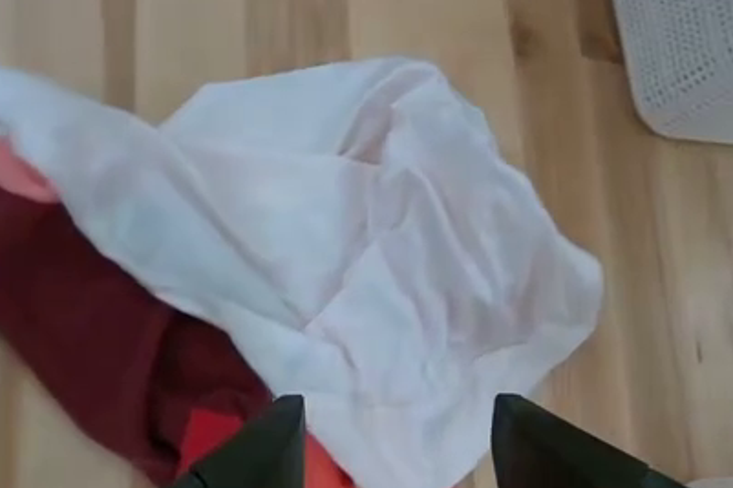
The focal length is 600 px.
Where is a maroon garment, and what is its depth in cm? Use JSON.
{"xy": [134, 364], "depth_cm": 18.5}
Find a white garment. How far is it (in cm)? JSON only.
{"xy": [320, 214], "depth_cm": 22.6}
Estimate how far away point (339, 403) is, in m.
0.211
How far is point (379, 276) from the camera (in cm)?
21.7
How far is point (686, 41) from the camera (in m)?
0.280
